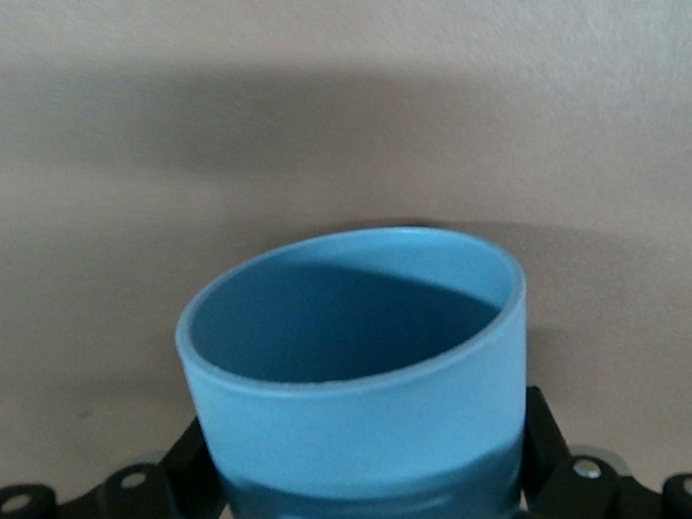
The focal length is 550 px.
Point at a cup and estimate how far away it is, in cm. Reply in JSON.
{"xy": [353, 360], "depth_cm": 16.7}
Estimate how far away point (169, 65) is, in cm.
15.7
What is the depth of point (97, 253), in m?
0.172
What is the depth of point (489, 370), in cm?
10.8
